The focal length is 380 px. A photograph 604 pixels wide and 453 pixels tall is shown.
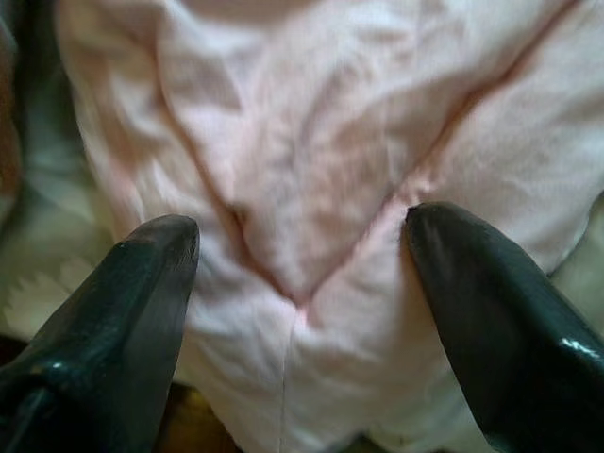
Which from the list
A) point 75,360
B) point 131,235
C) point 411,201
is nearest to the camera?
point 75,360

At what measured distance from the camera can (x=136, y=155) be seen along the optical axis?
110 mm

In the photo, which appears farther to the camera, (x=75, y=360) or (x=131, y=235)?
(x=131, y=235)

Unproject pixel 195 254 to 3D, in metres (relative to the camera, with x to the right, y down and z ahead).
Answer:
(-0.028, 0.009, 0.103)

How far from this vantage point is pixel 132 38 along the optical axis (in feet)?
0.338

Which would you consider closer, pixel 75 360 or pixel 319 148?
pixel 75 360

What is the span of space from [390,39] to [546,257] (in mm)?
74

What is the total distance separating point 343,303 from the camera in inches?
4.22

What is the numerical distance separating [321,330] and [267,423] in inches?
1.73

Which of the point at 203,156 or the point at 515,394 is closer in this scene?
the point at 515,394

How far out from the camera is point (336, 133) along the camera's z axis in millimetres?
99

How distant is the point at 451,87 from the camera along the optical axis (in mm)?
96

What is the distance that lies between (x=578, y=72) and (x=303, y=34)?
0.071 meters

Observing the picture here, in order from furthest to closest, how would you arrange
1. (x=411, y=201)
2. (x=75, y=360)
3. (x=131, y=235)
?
(x=411, y=201), (x=131, y=235), (x=75, y=360)

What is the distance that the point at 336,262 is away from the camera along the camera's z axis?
109mm

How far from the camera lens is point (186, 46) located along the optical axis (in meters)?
0.098

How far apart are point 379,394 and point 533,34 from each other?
10.9cm

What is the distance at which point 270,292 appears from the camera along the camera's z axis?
11.2 centimetres

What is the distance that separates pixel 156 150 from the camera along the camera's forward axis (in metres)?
0.108

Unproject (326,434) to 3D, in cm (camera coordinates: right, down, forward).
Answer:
(1.0, 7.2, 12.8)

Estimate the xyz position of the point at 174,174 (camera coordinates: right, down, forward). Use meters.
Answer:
(-0.035, -0.014, 0.107)

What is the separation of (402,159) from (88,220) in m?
0.109

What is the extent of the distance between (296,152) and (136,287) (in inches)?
2.13
